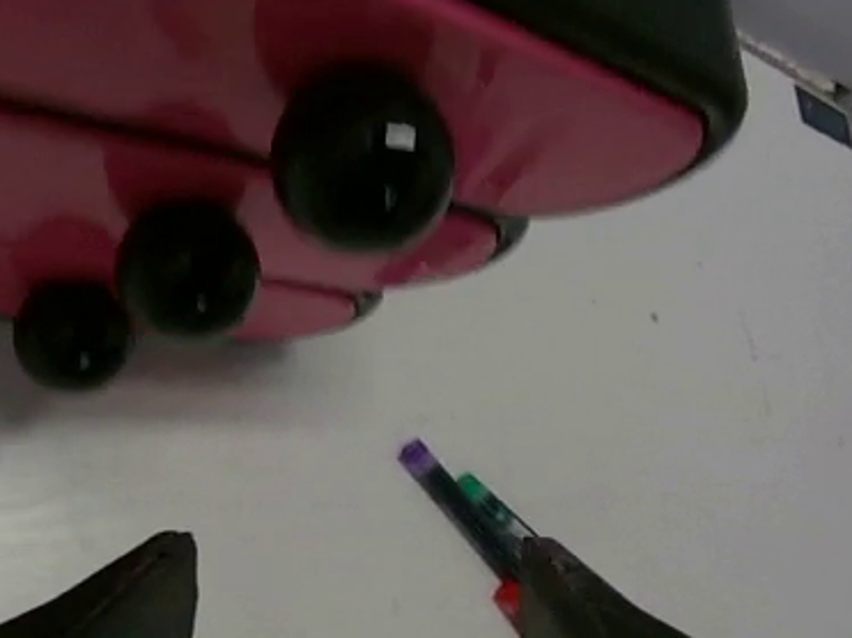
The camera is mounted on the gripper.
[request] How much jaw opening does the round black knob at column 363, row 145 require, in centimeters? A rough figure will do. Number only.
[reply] 3
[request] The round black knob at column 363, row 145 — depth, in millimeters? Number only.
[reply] 142
